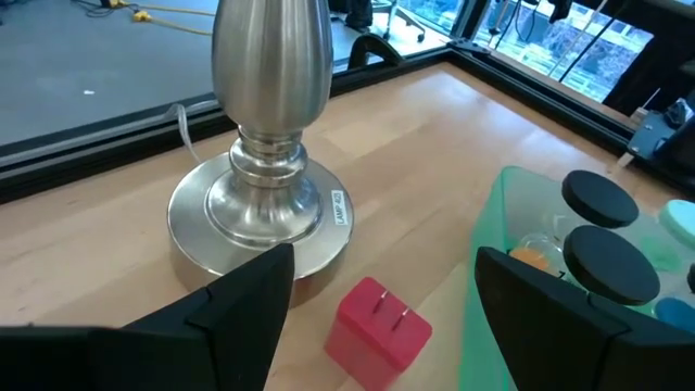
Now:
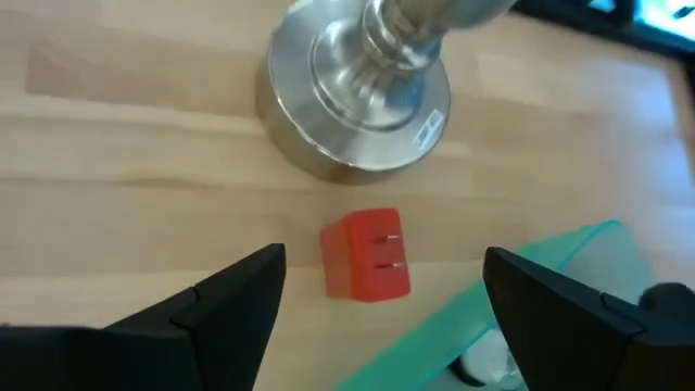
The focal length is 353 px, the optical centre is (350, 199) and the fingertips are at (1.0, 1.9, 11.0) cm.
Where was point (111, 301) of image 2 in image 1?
out of view
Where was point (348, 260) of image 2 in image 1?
[366, 346]
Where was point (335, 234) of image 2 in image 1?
[338, 334]
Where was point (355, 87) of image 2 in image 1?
[264, 214]
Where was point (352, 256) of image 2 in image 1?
[367, 340]
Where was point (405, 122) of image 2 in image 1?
[319, 214]
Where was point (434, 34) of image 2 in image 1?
[293, 140]
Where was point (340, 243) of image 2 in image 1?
[349, 337]
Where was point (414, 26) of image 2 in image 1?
[272, 145]
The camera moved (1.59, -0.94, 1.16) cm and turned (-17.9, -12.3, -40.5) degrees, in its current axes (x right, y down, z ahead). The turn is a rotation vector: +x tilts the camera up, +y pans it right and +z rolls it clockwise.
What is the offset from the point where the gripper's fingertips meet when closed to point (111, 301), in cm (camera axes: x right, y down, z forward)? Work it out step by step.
Same point in image 1: out of view, so can't triangulate
Depth ≈ 17.6 cm
Right of the camera ≈ -12.1 cm
Down from the camera ≈ 5.2 cm
From the fingertips = (right, down, depth) - fingertips = (-12.1, 5.2, 17.6) - (1.0, 1.9, 11.0) = (-13.1, 3.3, 6.6) cm
Is that point where the fingertips would close? no
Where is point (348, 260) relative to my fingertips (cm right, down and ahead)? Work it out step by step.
Same point in image 1: (366, 346)
Lens distortion: small
Without the rotation = (366, 346) rotated by (17.9, 12.3, 40.5) degrees = (376, 239)
Disparity in x = 376 - 348 = 28 px
Pixels from centre = 376 - 350 = 26 px
Depth = (focal length * move right - pixels from centre * move ahead) / disparity = (353 * 1.59 - 26 * 1.16) / 28 = (561.27 - 30.16) / 28 = 531.11 / 28 = 19.0 cm
Right of the camera = (x - centre x) * depth / focal length = (348 - 350) * 19.0 / 353 = -0.1 cm
Down from the camera = (y - centre y) * depth / focal length = (260 - 199) * 19.0 / 353 = 3.3 cm
From the fingertips = (right, down, depth) - fingertips = (-0.1, 3.3, 19.0) - (1.0, 1.9, 11.0) = (-1.1, 1.4, 8.0) cm
Is that point where the fingertips would close? no
